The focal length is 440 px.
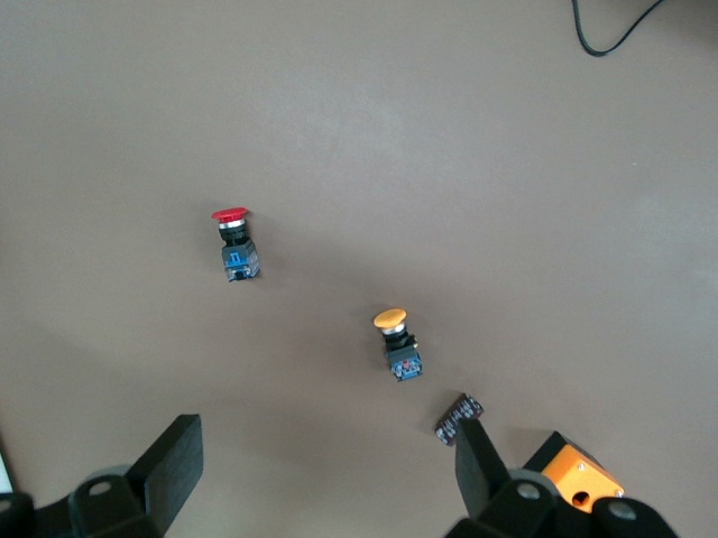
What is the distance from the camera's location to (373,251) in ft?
1.68

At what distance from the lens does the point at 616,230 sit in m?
0.51

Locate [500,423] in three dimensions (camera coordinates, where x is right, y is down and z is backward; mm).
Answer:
(179, 196, -556)

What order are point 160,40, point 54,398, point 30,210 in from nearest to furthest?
point 160,40 < point 30,210 < point 54,398

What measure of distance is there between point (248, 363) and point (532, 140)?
427 millimetres

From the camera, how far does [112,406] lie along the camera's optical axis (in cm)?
54.5

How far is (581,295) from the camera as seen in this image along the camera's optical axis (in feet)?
1.73

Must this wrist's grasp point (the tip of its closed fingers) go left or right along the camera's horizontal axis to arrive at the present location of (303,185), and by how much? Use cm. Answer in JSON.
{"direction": "left", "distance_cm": 5.6}

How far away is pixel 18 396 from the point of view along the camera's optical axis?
541 millimetres

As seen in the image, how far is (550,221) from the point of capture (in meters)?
0.51

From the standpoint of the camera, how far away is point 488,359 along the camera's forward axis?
0.54 meters

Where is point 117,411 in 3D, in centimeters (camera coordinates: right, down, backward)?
(-31.0, 17.9, -54.6)

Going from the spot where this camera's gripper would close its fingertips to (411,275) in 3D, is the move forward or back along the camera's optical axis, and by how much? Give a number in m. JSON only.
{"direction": "forward", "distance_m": 0.354}

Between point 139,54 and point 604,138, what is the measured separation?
0.53m

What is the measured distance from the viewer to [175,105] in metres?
0.48

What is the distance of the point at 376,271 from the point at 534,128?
0.24m

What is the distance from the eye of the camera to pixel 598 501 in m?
0.10

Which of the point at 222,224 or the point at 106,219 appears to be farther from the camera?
the point at 106,219

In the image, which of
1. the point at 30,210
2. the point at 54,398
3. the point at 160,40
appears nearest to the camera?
the point at 160,40

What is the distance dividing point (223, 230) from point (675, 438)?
0.63 metres

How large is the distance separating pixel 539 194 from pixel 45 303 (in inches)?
23.69

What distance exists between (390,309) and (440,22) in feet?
1.06

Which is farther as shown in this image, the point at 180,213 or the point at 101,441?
the point at 101,441

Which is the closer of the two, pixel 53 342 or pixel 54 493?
pixel 53 342

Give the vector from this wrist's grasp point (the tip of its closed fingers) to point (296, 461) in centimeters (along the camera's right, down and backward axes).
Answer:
(-7.4, 18.8, -39.8)

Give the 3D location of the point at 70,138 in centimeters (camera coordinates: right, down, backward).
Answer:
(-32.8, -14.9, -48.4)

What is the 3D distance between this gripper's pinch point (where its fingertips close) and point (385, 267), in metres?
0.36
